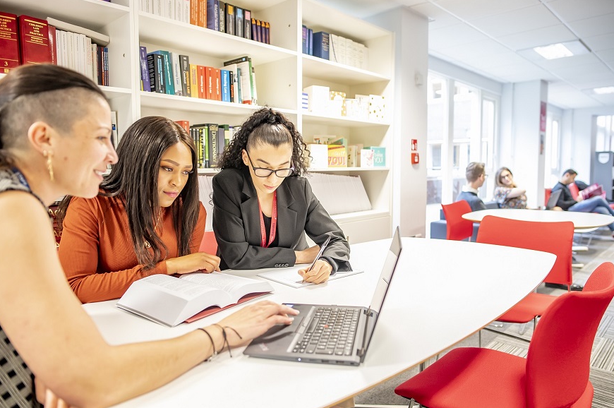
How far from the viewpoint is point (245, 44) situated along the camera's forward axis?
10.2ft

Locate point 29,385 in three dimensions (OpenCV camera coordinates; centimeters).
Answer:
(-55, 36, 85)

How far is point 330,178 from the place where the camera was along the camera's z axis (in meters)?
4.15

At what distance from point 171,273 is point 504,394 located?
3.81ft

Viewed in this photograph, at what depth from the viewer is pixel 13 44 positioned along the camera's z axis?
218 centimetres

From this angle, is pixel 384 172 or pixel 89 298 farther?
pixel 384 172

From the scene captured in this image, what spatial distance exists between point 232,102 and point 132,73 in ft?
2.76

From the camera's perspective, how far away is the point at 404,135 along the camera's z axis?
4643mm

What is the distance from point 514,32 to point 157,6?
174 inches

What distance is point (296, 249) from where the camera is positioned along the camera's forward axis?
2184 millimetres

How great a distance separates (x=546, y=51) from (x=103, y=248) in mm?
6630

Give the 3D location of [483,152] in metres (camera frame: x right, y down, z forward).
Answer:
(3.37, -0.99, 8.13)

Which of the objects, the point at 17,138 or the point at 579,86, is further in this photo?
the point at 579,86

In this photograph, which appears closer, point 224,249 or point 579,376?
point 579,376

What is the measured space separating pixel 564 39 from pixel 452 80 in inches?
65.8

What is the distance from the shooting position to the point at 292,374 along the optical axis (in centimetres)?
92

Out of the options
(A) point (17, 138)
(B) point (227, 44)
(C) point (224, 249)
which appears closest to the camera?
(A) point (17, 138)

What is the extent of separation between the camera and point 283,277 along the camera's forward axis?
1697 millimetres

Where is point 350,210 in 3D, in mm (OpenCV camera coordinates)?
(438, 68, 4308)

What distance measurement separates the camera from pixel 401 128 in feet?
15.0

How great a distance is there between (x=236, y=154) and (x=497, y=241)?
1752mm

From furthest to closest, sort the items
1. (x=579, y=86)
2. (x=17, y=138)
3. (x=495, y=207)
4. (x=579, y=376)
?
(x=579, y=86) → (x=495, y=207) → (x=579, y=376) → (x=17, y=138)

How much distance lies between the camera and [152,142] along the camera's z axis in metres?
1.58
